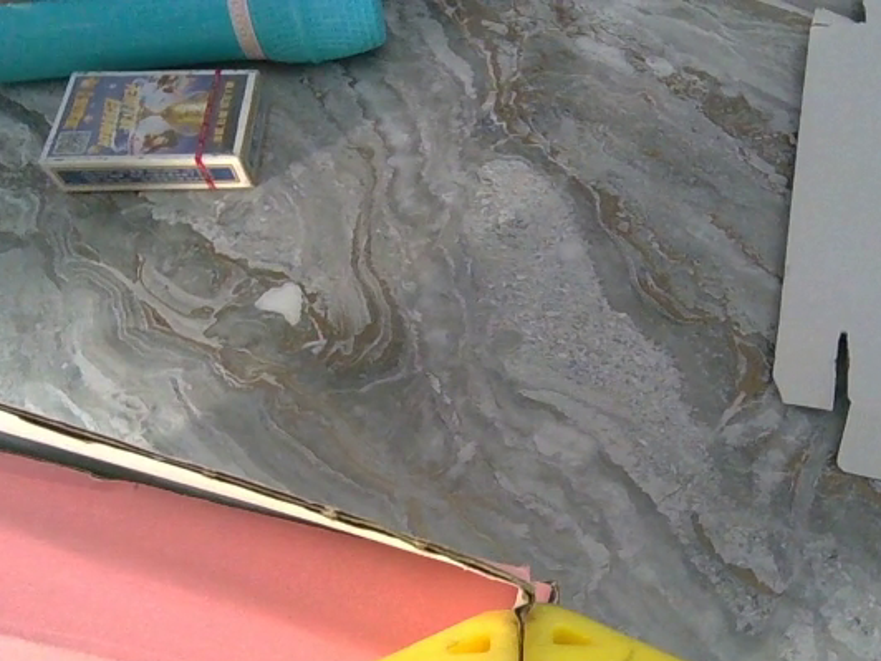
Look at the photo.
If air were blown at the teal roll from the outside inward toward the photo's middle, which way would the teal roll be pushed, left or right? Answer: right
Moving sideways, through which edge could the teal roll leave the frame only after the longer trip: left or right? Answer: right
